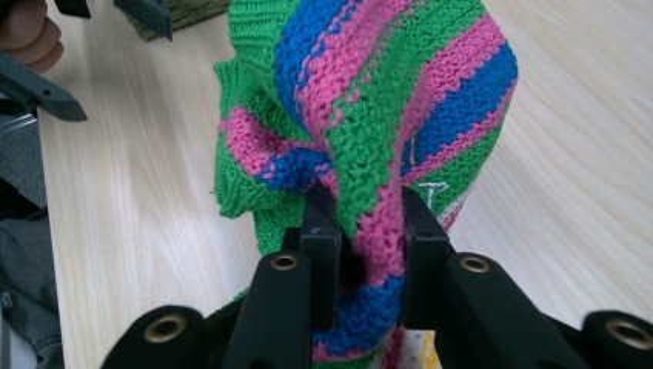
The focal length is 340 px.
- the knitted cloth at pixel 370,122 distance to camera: 7.6 cm.
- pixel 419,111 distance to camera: 9.7 cm.
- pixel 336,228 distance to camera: 7.6 cm.
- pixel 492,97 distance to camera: 10.0 cm.
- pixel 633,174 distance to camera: 21.7 cm.
